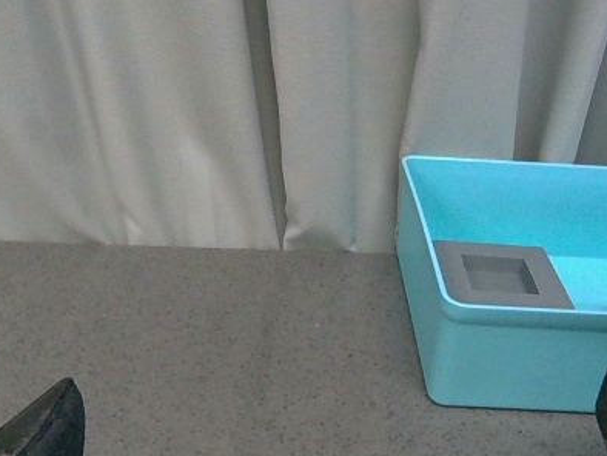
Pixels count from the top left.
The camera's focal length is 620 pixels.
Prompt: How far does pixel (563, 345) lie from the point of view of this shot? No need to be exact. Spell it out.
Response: Sixteen inches.

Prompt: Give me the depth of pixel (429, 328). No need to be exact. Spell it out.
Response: Eighteen inches.

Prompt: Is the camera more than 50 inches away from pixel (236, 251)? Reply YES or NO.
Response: NO.

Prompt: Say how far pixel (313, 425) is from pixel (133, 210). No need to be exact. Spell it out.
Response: Twelve inches.

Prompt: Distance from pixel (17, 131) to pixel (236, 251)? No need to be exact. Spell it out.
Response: Nine inches.

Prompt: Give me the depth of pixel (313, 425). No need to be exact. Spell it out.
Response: Seventeen inches.

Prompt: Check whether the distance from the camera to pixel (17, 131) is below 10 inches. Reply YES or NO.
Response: NO.

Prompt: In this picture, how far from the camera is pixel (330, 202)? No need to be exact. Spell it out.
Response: Twenty-four inches.

